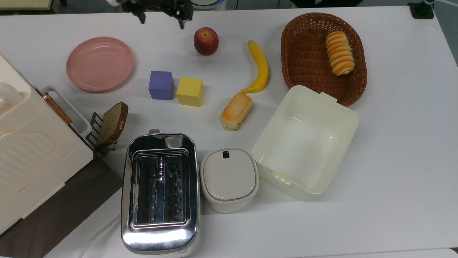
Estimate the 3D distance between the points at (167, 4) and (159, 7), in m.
0.016
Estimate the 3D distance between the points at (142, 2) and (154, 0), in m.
0.025
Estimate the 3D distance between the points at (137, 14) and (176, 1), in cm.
11.3
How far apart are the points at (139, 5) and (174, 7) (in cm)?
7.3
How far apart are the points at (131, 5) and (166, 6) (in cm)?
9.5
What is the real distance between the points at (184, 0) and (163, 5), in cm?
4.8
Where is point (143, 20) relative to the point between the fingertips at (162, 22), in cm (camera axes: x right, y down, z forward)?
-4.4, -0.3, -0.4
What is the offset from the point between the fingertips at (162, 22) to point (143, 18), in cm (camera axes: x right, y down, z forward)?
-4.3, -0.5, -0.9
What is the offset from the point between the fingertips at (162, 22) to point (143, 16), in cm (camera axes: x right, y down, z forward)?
-4.3, -1.0, -1.1
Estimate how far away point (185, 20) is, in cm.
72.1
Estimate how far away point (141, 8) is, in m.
0.667
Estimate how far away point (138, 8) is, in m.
0.673
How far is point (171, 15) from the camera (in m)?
0.675
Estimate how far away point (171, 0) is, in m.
0.645
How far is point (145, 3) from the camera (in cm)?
60.9
